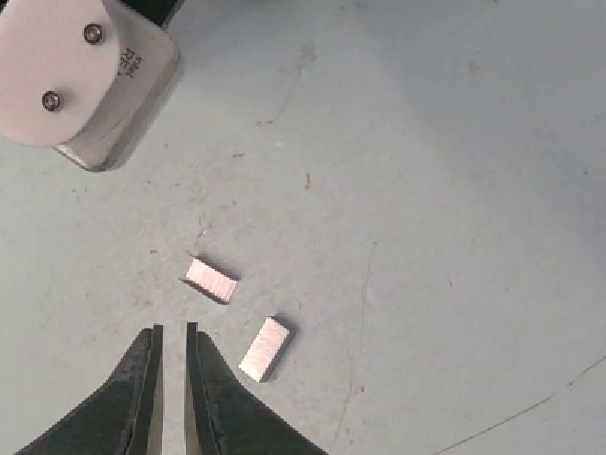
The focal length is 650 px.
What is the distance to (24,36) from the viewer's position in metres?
0.15

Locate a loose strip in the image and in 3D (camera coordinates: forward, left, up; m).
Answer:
(211, 279), at (0.293, 0.042, -0.024)

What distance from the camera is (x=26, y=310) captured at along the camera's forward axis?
13.28 inches

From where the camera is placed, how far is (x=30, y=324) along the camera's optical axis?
33.4 cm

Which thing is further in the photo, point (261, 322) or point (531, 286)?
point (261, 322)

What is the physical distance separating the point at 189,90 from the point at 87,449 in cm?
26.1

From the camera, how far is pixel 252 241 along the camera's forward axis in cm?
29.0

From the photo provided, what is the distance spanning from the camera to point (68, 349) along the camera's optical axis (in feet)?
1.05

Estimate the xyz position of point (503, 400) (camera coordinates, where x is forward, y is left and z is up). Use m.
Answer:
(0.242, -0.069, -0.062)

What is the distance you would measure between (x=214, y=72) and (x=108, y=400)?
0.791ft

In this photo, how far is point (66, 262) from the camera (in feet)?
1.08

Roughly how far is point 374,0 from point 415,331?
138 millimetres

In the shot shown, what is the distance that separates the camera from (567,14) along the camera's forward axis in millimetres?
256

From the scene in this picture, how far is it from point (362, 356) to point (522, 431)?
0.201 ft

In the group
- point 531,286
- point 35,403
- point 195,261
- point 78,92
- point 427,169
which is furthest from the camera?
point 35,403

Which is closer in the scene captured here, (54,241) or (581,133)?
(581,133)

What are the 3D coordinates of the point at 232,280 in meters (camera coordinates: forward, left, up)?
(0.289, 0.032, -0.024)

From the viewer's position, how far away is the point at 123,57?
16.0 centimetres
